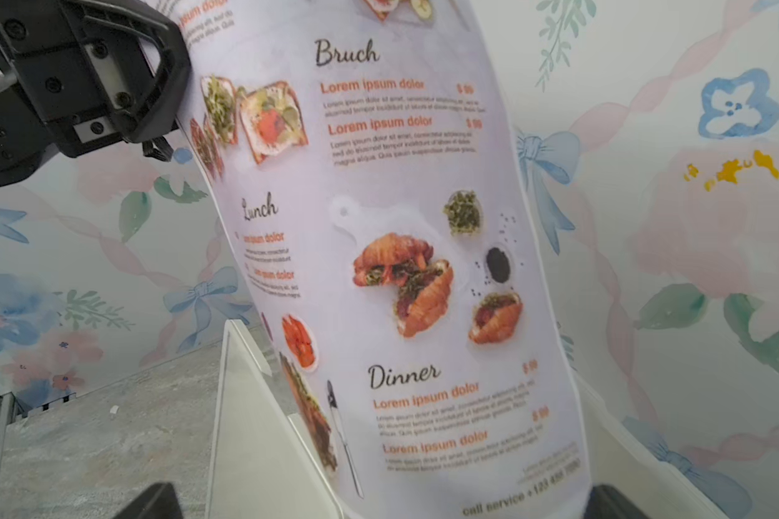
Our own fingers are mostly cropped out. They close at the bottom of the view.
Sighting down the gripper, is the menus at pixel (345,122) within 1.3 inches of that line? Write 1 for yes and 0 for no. 0
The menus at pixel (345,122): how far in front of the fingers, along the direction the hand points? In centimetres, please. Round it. 9 centimetres.
